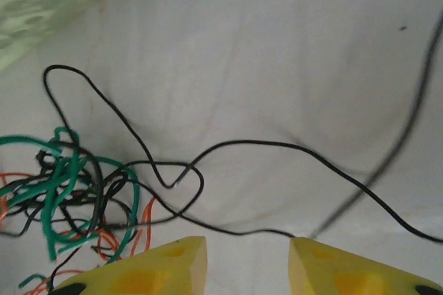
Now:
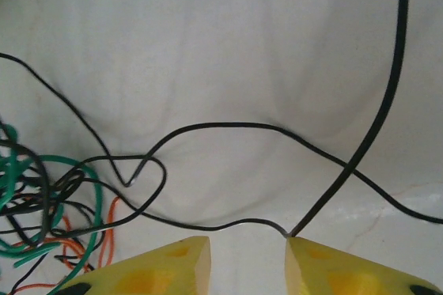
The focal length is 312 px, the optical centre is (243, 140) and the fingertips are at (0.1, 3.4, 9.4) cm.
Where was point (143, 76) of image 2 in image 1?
[189, 95]
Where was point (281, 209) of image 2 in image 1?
[300, 220]
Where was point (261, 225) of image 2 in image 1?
[282, 232]
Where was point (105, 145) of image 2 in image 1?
[148, 151]
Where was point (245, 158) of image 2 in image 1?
[272, 172]
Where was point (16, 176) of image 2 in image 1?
[76, 174]
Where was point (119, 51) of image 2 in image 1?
[169, 71]
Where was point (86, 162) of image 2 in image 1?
[129, 165]
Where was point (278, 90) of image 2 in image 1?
[306, 116]
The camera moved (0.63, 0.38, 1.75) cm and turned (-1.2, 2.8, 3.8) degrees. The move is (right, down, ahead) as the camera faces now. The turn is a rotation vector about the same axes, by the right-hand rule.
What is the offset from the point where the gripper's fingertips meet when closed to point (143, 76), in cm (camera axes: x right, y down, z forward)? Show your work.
Same point in image 1: (189, 95)
Lens distortion: small
Without the rotation = (189, 95) rotated by (1.2, -2.8, -3.8) degrees = (170, 92)
Parallax in x = 170 − 143 = 27 px
Pixels from centre = 170 − 243 = -73 px
Depth = (focal length × move right − pixels from centre × move ahead) ÷ parallax = (312 × 0.63 − (-73) × 1.75) ÷ 27 = (196.56 − (-127.75)) ÷ 27 = 324.31 ÷ 27 = 12.0 cm
Right of the camera = (x − centre x) × depth ÷ focal length = (143 − 243) × 12.0 ÷ 312 = -3.8 cm
Down from the camera = (y − centre y) × depth ÷ focal length = (76 − 140) × 12.0 ÷ 312 = -2.5 cm
From the fingertips = (right, down, depth) − fingertips = (-3.8, -2.5, 12.0) − (0.1, 3.4, 9.4) = (-3.9, -5.9, 2.6) cm
Between the fingers? no
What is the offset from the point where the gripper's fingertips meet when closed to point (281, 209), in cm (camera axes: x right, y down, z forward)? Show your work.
Same point in image 1: (300, 220)
Lens distortion: small
Without the rotation = (300, 220) rotated by (1.2, -2.8, -3.8) degrees = (289, 209)
Parallax in x = 289 − 281 = 8 px, too small to triangulate
Depth by eye ≈ 12.4 cm
Right of the camera = (x − centre x) × depth ÷ focal length = (281 − 243) × 12.4 ÷ 312 = 1.5 cm
Down from the camera = (y − centre y) × depth ÷ focal length = (209 − 140) × 12.4 ÷ 312 = 2.7 cm
From the fingertips = (right, down, depth) − fingertips = (1.5, 2.7, 12.4) − (0.1, 3.4, 9.4) = (1.4, -0.7, 3.0) cm
Between the fingers? no
